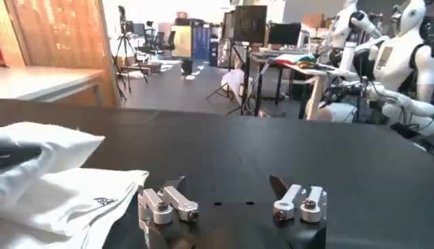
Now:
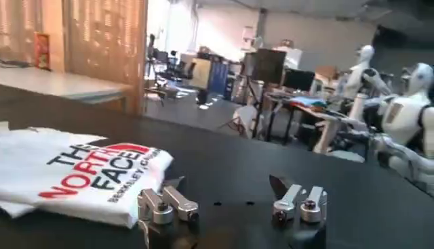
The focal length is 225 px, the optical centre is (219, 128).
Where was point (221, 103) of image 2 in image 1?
[207, 71]
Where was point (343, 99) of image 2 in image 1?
[332, 48]
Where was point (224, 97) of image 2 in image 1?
[210, 63]
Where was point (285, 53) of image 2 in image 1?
[266, 7]
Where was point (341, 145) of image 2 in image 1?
[333, 98]
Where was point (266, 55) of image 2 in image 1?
[245, 13]
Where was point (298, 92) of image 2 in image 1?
[285, 47]
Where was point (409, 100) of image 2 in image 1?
[401, 41]
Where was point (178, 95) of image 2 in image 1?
[161, 69]
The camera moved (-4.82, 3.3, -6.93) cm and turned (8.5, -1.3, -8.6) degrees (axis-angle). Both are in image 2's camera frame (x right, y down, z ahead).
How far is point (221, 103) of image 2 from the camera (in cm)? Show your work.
In image 1: (207, 71)
Lens distortion: small
With the camera's turn undone = (207, 71) rotated by (-8.5, 1.3, 8.6) degrees = (218, 105)
Disparity in x = 218 - 221 = -3 px, too small to triangulate
Depth by eye: about 651.8 cm
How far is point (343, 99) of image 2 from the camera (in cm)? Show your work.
In image 1: (332, 48)
Lens distortion: small
With the camera's turn undone = (332, 48) rotated by (-8.5, 1.3, 8.6) degrees = (342, 101)
Disparity in y = 101 - 99 = 2 px, too small to triangulate
Depth by eye: about 283.1 cm
